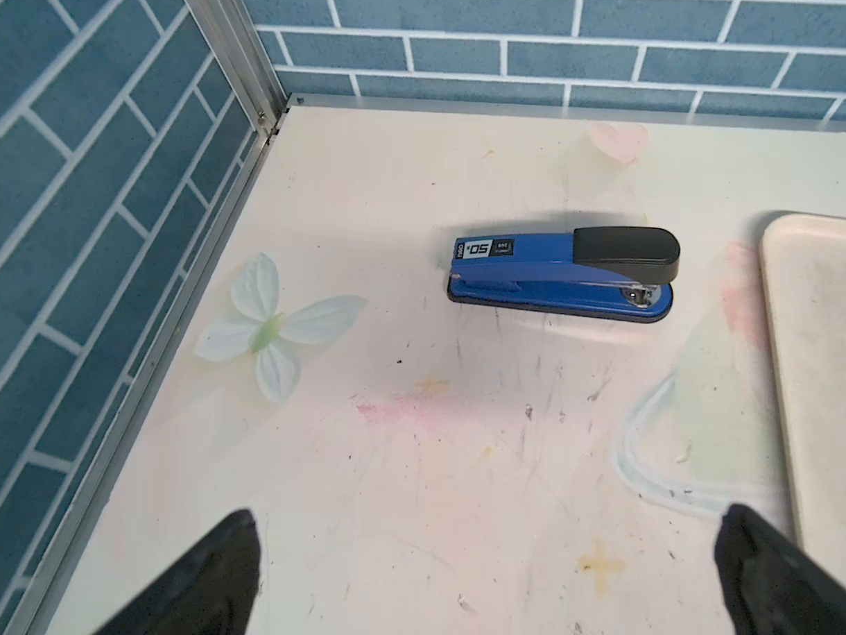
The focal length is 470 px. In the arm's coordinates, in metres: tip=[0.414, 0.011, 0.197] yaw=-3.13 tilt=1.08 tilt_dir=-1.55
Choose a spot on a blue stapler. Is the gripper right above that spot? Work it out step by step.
Blue stapler: at (593, 272)
Where the gripper would land: (488, 577)
Error right in the image ≈ 0.068 m
Error up in the image ≈ 0.146 m
Image right, in the arm's axes = (cos(yaw), sin(yaw)) = (cos(-3.13), sin(-3.13)) = (-1.000, -0.012)
Image up, in the arm's axes = (-sin(yaw), cos(yaw)) = (0.012, -1.000)
Move = error right * image right + error up * image up = 0.068 * (-1.000, -0.012) + 0.146 * (0.012, -1.000) = (-0.066, -0.147) m
Goal = tip + move = (0.414, 0.011) + (-0.066, -0.147) = (0.348, -0.136) m
Length of the move = sqrt((-0.066)^2 + (-0.147)^2) = 0.161 m
Lined up (within 0.02 m)? 0.161 >= 0.02, so no
